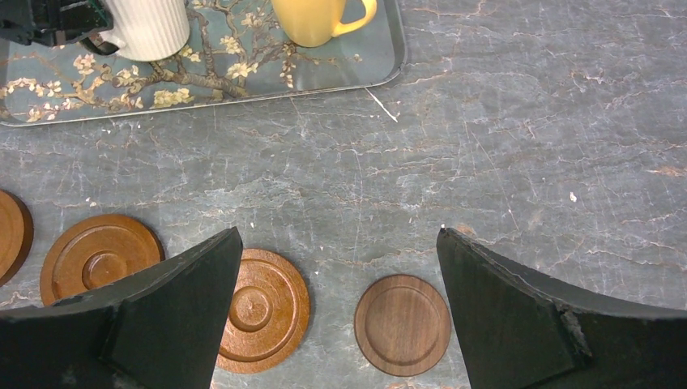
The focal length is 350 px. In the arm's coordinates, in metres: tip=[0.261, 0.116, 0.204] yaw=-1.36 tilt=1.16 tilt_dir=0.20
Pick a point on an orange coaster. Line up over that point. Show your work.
Orange coaster: pixel (108, 247)
Where the gripper would land: (335, 267)
Offset right in the picture ~ -0.215 m
Offset up in the picture ~ 0.018 m
Picture right, in the arm's axes = (cos(yaw), sin(yaw)) = (cos(-1.36), sin(-1.36)) = (0.209, -0.978)
Picture up, in the arm's axes = (-sin(yaw), cos(yaw)) = (0.978, 0.209)
Move = offset right * picture right + offset up * picture up = -0.215 * (0.209, -0.978) + 0.018 * (0.978, 0.209) = (-0.027, 0.214) m
Target = tip + move = (0.261, 0.116) + (-0.027, 0.214) = (0.234, 0.330) m
Distance to move = sqrt((-0.027)**2 + 0.214**2) = 0.216 m
Lined up already (within 0.02 m)? 0.216 >= 0.02, so no
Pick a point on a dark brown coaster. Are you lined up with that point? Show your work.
Dark brown coaster: pixel (402, 326)
Where the gripper would land: (335, 267)
Offset right in the picture ~ 0.062 m
Offset up in the picture ~ -0.053 m
Picture right, in the arm's axes = (cos(yaw), sin(yaw)) = (cos(-1.36), sin(-1.36)) = (0.209, -0.978)
Picture up, in the arm's axes = (-sin(yaw), cos(yaw)) = (0.978, 0.209)
Move = offset right * picture right + offset up * picture up = 0.062 * (0.209, -0.978) + (-0.053) * (0.978, 0.209) = (-0.039, -0.072) m
Target = tip + move = (0.261, 0.116) + (-0.039, -0.072) = (0.222, 0.044) m
Distance to move = sqrt((-0.039)**2 + (-0.072)**2) = 0.082 m
Lined up (within 0.02 m)? 0.082 >= 0.02, so no
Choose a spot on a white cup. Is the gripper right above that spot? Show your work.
White cup: pixel (147, 36)
Where the gripper would land: (335, 267)
Offset right in the picture ~ -0.185 m
Offset up in the picture ~ 0.217 m
Picture right, in the arm's axes = (cos(yaw), sin(yaw)) = (cos(-1.36), sin(-1.36)) = (0.209, -0.978)
Picture up, in the arm's axes = (-sin(yaw), cos(yaw)) = (0.978, 0.209)
Move = offset right * picture right + offset up * picture up = -0.185 * (0.209, -0.978) + 0.217 * (0.978, 0.209) = (0.174, 0.226) m
Target = tip + move = (0.261, 0.116) + (0.174, 0.226) = (0.435, 0.342) m
Distance to move = sqrt(0.174**2 + 0.226**2) = 0.285 m
Lined up (within 0.02 m)? 0.285 >= 0.02, so no
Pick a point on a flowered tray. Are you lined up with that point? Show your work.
Flowered tray: pixel (239, 64)
Where the gripper would land: (335, 267)
Offset right in the picture ~ -0.107 m
Offset up in the picture ~ 0.219 m
Picture right, in the arm's axes = (cos(yaw), sin(yaw)) = (cos(-1.36), sin(-1.36)) = (0.209, -0.978)
Picture up, in the arm's axes = (-sin(yaw), cos(yaw)) = (0.978, 0.209)
Move = offset right * picture right + offset up * picture up = -0.107 * (0.209, -0.978) + 0.219 * (0.978, 0.209) = (0.192, 0.150) m
Target = tip + move = (0.261, 0.116) + (0.192, 0.150) = (0.453, 0.266) m
Distance to move = sqrt(0.192**2 + 0.150**2) = 0.244 m
Lined up (within 0.02 m)? 0.244 >= 0.02, so no
